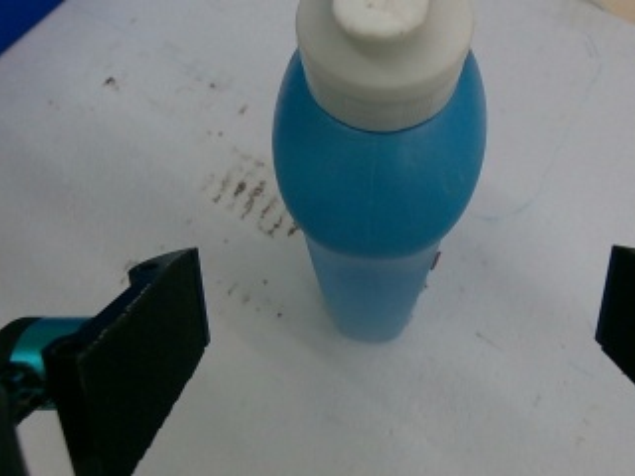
what depth is the bottle at column 380, row 187 at
Roughly is fine. Tell me briefly.
Roughly 9 cm from the viewpoint.
Let me know the depth of pixel column 507, row 237. Roughly is fine. Tell me briefly.
It's about 25 cm away.
Would you say pixel column 540, row 306 or pixel column 94, row 64 is farther from the camera? Tell me briefly.
Pixel column 94, row 64 is deeper.
How far does pixel column 211, row 292 lie from the point of view of this shot? Roughly is fine. Tell me briefly.
Estimated at 26 cm.
How far back from the lens is pixel column 457, row 363? Roughly is fine. Tell me briefly.
Somewhere near 23 cm.
Can you estimate how far pixel column 211, row 133 is from the bottle at column 380, row 187? Roughly is fine. Tell me briefly.
They're about 23 cm apart.
Need the farther of pixel column 530, row 427 and pixel column 211, row 133 from the camera. Tell me briefly.
pixel column 211, row 133
